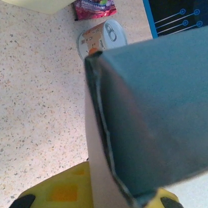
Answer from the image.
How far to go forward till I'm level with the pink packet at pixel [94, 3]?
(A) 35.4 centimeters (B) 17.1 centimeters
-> (A)
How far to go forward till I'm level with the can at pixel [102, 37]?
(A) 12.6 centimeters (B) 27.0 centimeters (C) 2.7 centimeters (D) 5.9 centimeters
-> (B)
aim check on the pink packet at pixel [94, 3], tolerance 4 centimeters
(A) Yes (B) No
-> (B)
